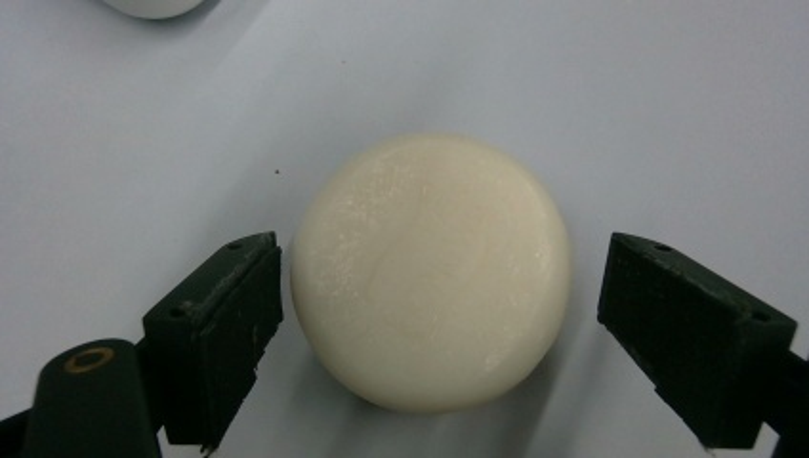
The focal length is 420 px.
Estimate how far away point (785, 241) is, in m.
0.127
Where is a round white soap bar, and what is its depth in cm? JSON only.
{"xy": [430, 256], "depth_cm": 9.1}
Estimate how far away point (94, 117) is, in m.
0.146
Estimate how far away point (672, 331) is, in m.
0.075
